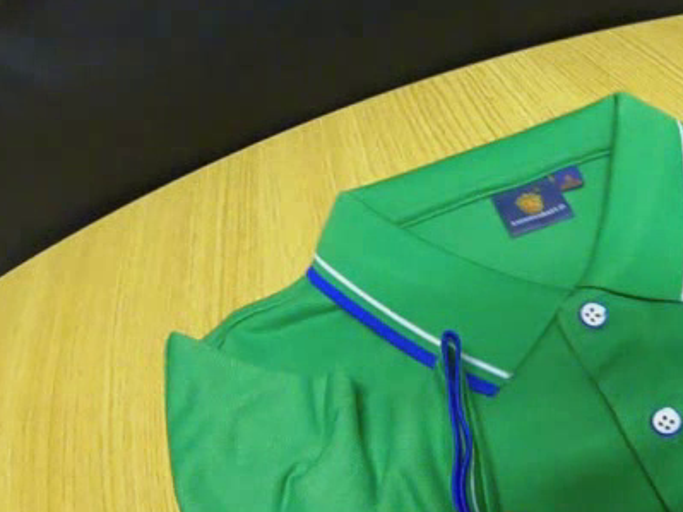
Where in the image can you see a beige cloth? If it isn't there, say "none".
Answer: none
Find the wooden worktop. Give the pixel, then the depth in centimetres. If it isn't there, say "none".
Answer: <89, 399>, 23.1 centimetres
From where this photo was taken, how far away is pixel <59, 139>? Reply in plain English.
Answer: It's 30.3 centimetres away.
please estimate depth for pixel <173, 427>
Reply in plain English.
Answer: Somewhere near 19.8 centimetres.
